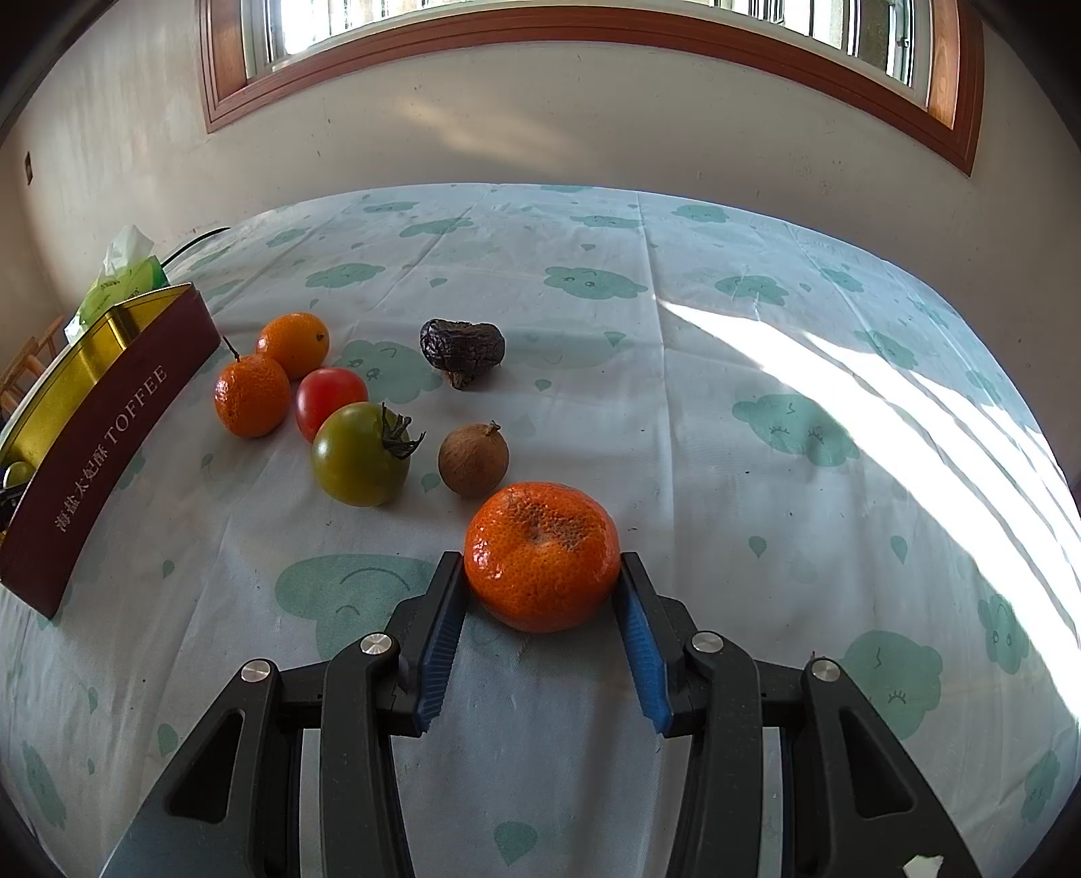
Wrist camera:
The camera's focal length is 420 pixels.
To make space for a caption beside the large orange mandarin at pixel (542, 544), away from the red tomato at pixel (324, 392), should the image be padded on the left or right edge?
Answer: right
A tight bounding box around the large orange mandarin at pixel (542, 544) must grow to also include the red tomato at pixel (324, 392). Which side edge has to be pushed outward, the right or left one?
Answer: left
